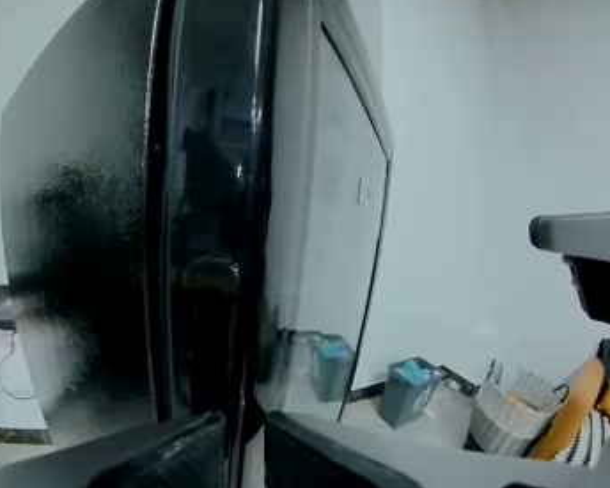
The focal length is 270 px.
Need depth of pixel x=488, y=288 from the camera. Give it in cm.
170.4 cm

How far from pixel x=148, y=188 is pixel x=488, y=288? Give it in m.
2.101 m

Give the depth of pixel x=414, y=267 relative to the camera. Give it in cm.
129.1 cm

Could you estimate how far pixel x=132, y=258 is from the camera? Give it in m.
0.093 m

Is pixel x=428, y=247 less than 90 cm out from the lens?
no

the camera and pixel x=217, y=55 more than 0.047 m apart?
yes

